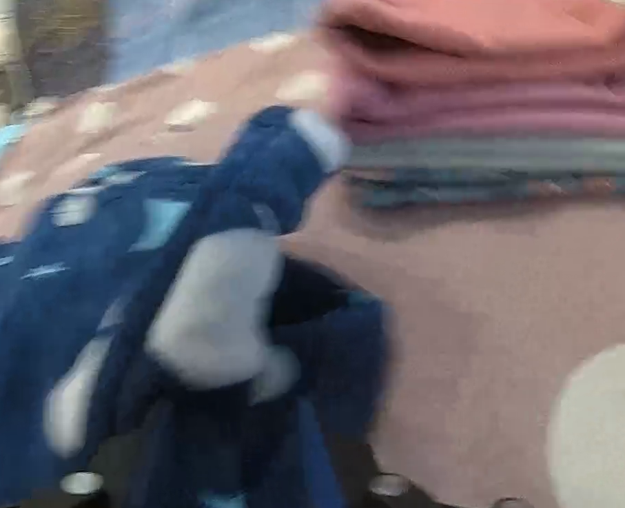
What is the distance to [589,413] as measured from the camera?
4.72 inches

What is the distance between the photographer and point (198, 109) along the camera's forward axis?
604 mm

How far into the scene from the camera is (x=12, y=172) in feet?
2.047

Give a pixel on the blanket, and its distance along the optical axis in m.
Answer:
[506,287], 0.167 m

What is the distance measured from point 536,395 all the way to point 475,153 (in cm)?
11.4

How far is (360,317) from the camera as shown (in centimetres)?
16.8

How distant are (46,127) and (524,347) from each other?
817mm

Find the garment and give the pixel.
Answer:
(162,342)

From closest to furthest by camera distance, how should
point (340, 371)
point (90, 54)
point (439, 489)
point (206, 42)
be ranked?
point (439, 489), point (340, 371), point (206, 42), point (90, 54)

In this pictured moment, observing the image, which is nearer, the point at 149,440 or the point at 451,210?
the point at 149,440

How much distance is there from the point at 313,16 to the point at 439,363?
2.474ft

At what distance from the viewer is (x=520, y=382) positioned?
5.48 inches

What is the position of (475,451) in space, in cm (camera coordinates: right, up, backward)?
(6.0, -6.6, -13.0)

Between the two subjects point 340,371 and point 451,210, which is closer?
point 340,371

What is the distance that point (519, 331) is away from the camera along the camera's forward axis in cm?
15.2

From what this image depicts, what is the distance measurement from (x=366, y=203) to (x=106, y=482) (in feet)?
0.615

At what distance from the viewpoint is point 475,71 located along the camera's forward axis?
0.179 metres

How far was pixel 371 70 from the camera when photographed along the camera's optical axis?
7.65 inches

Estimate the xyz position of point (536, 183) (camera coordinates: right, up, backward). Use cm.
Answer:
(11.2, 3.7, -18.8)
